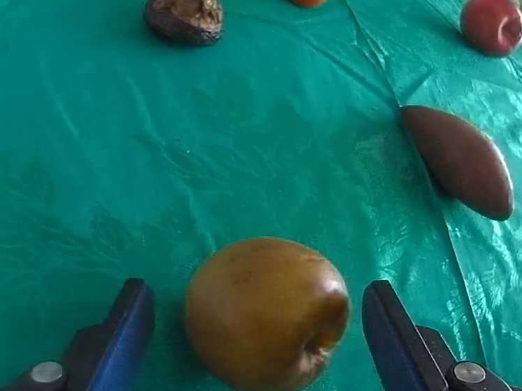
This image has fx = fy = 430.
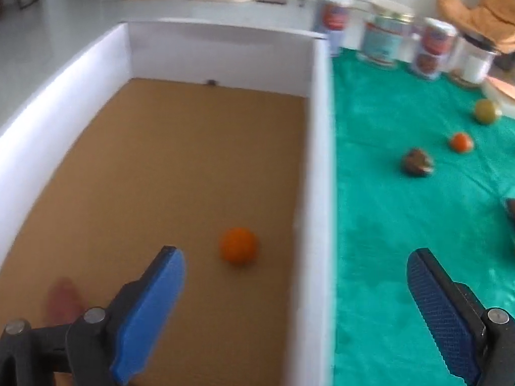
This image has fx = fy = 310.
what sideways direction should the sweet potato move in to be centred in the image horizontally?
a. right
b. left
a
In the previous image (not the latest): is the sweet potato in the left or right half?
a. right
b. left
a
